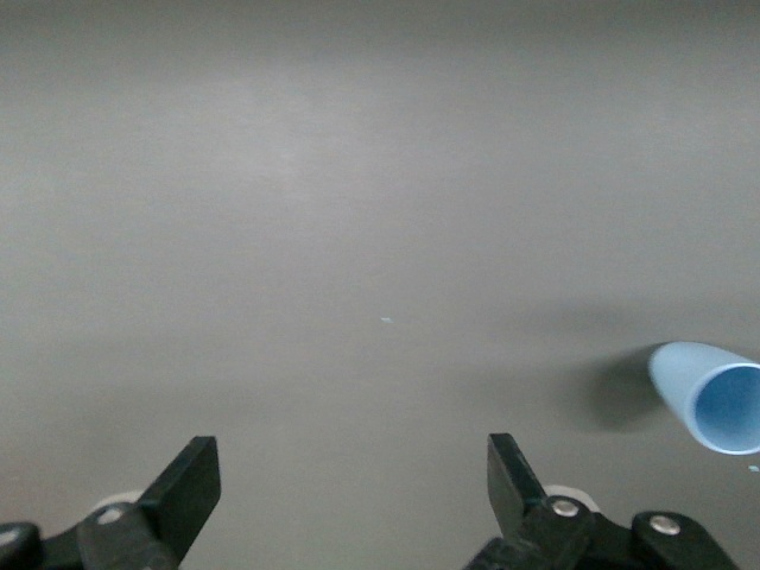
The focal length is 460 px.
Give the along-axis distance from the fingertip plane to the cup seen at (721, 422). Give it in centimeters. Approx. 26 cm.
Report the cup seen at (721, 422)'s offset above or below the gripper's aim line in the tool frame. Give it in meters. Down by 0.08 m.
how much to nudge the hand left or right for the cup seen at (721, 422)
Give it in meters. Right by 0.33 m.
